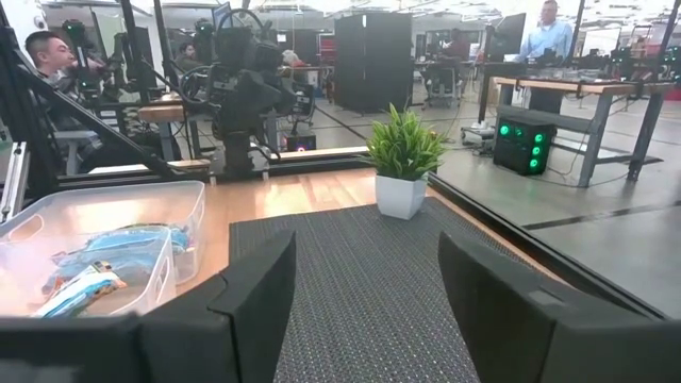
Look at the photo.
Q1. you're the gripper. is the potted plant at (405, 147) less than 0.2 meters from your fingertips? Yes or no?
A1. No.

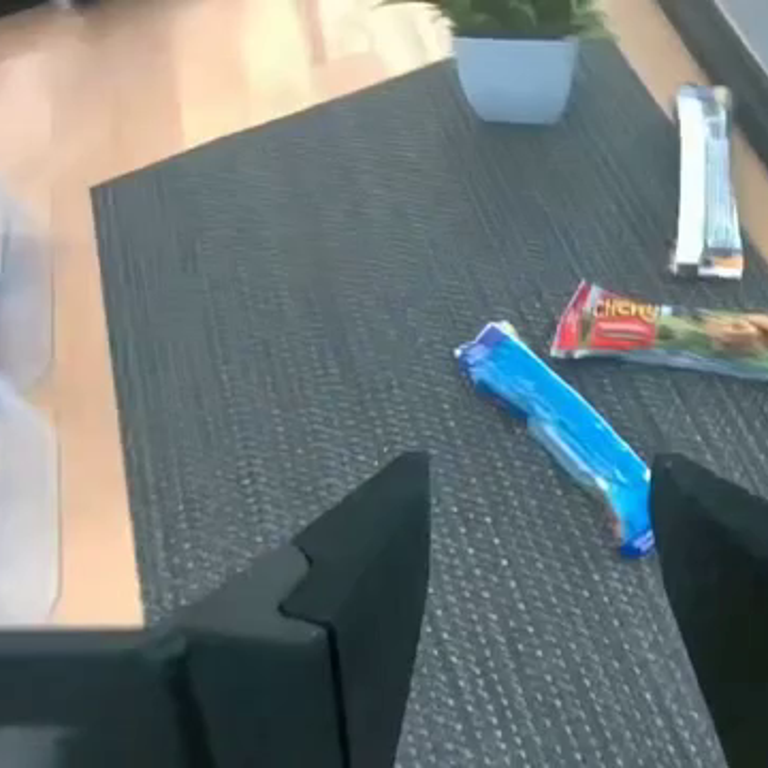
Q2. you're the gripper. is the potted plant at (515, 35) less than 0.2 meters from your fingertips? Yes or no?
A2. No.

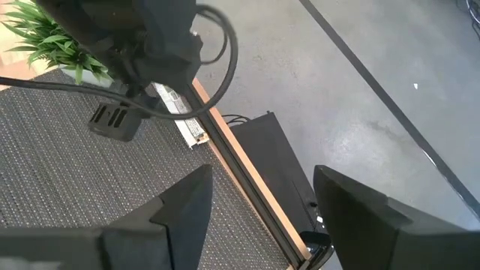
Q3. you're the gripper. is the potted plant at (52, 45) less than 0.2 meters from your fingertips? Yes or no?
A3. No.

